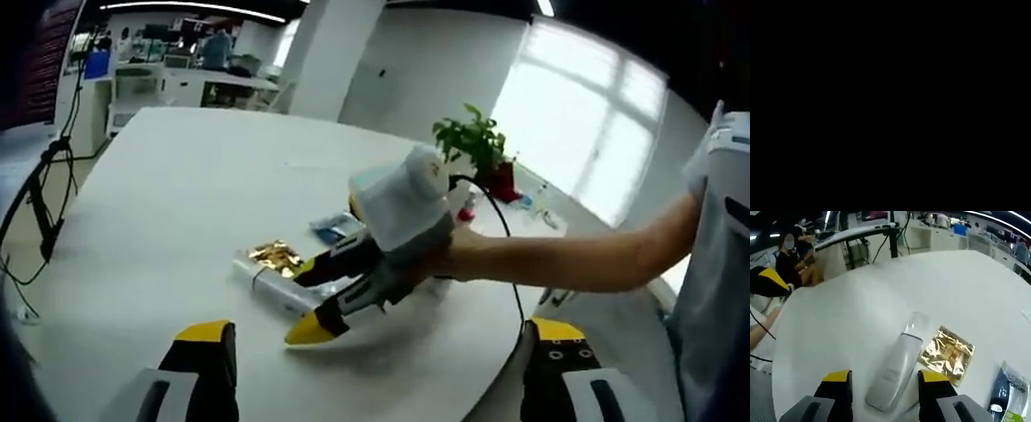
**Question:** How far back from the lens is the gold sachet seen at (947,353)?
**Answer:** 13.2 centimetres

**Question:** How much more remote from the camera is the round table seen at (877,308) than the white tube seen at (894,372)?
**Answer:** 10.3 centimetres

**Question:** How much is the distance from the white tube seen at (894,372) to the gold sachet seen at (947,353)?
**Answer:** 7.6 centimetres

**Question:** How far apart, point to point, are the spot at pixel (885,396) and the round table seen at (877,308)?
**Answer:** 14.6 centimetres

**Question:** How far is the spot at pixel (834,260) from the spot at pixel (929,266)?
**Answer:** 146.5 centimetres

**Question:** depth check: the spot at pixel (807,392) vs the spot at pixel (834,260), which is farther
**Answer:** the spot at pixel (834,260)

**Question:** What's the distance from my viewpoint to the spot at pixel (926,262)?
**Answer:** 35.0 centimetres

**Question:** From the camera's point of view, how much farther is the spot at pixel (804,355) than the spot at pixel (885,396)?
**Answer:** 5.7 centimetres

